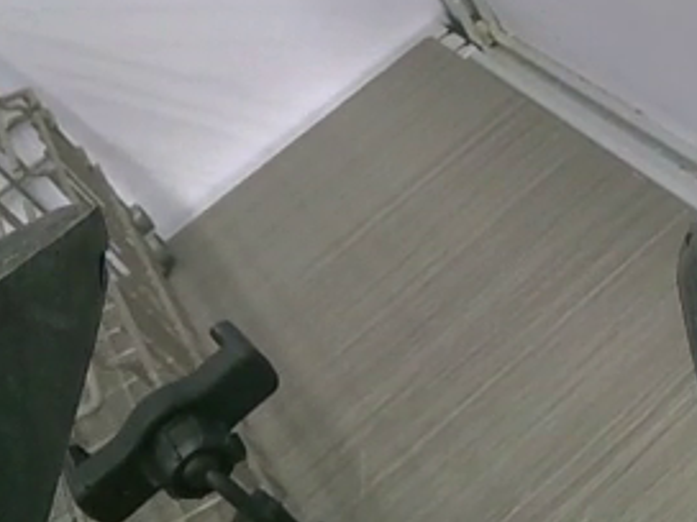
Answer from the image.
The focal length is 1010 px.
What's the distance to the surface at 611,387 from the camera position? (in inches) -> 20.4
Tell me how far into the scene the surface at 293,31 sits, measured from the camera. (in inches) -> 31.6
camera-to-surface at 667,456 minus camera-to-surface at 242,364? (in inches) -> 5.0
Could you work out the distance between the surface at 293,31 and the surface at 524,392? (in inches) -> 15.3
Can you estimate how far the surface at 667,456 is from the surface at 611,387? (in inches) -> 1.9
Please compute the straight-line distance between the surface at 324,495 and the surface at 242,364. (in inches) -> 9.3
